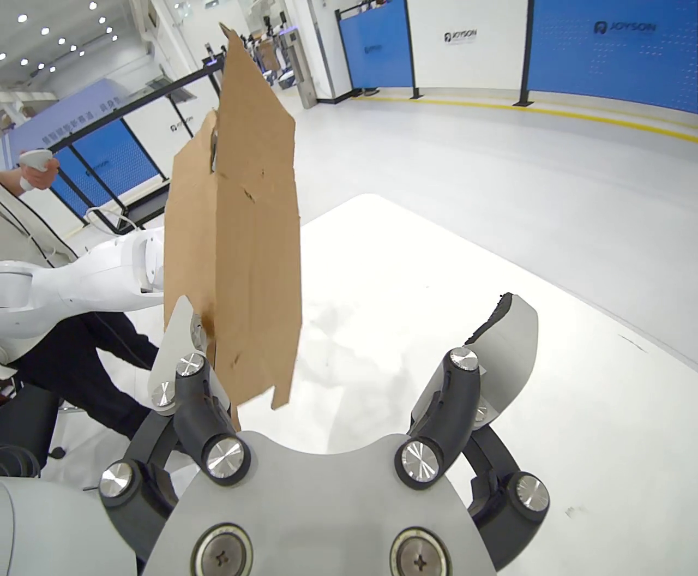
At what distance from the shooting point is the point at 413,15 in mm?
2477

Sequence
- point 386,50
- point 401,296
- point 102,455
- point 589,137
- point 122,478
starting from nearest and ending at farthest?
point 122,478
point 401,296
point 102,455
point 589,137
point 386,50

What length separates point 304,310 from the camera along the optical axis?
1.691 feet

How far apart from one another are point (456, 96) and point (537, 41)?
0.959 meters

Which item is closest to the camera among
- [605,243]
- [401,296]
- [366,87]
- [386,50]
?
[401,296]

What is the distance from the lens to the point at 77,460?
4.165ft

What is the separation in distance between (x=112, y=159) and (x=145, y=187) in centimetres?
50.5

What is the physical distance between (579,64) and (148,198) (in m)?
3.141

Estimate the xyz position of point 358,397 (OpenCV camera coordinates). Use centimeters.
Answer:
(4.2, 16.1, 37.1)

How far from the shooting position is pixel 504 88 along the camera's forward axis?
7.438 ft

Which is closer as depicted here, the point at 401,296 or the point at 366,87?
the point at 401,296

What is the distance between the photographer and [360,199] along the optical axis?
2.361 feet

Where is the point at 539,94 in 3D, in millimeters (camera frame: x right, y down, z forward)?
(1857, -1654, 2057)

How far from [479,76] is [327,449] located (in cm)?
339.9

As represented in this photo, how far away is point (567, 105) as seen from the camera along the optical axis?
1927 millimetres

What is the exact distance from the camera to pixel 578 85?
1.777 metres

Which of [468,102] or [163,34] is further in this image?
[163,34]

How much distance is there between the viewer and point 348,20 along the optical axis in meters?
3.100

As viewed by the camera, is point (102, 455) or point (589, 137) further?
point (589, 137)

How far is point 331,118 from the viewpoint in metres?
3.560

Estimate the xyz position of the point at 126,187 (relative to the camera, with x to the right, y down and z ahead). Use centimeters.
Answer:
(-288.7, -138.5, 374.0)

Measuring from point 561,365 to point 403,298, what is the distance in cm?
23.7

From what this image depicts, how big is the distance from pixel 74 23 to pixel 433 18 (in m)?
5.174
